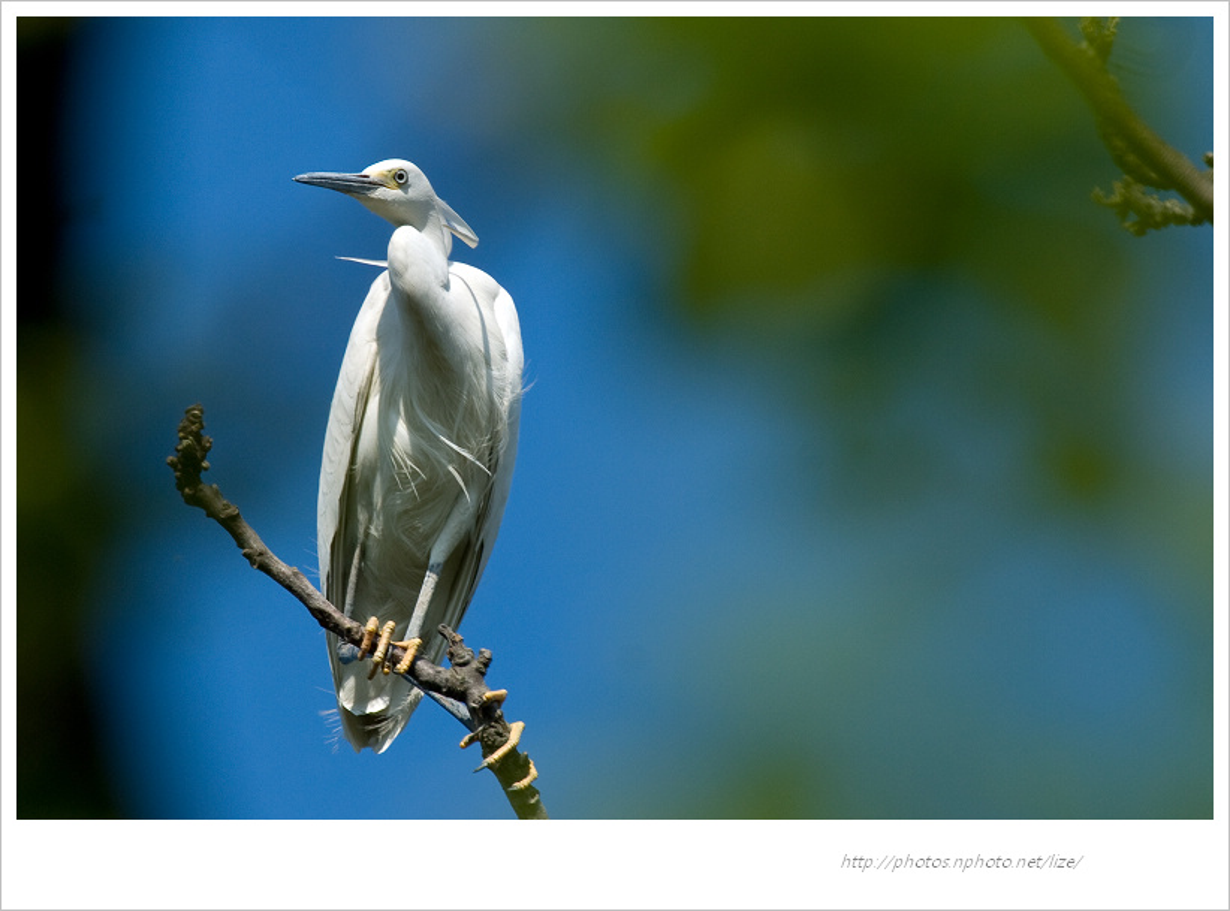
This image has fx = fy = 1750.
Q1. The white egret less wide than 0.8 feet? Reply YES or NO.
A1. YES

Q2. distance camera the bare tree branch @ column 346, row 629
(Unit: feet)
A2. ~4.3 feet

